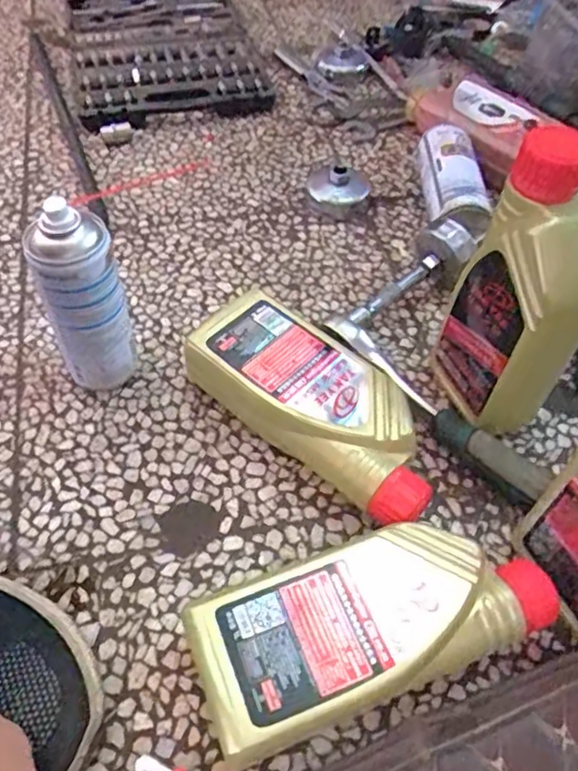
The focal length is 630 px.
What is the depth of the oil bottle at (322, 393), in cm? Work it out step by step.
Edges: (198, 326), (431, 500)
Real span ~ 24.9 cm
Span in the image = sqrt((431 - 198)**2 + (500 - 326)**2) = 291 px
Distance = focal length * real span / span in the image = 630 * 24.9 / 291 = 53.9 cm
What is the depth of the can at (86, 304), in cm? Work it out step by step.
Edges: (50, 197), (118, 387)
Real span ~ 16.8 cm
Span in the image = sqrt((118 - 50)**2 + (387 - 197)**2) = 202 px
Distance = focal length * real span / span in the image = 630 * 16.8 / 202 = 52.4 cm
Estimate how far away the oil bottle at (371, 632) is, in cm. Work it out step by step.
Edges: (209, 719), (540, 569)
Real span ~ 24.8 cm
Span in the image = sqrt((540 - 209)**2 + (719 - 569)**2) = 363 px
Distance = focal length * real span / span in the image = 630 * 24.8 / 363 = 43.0 cm
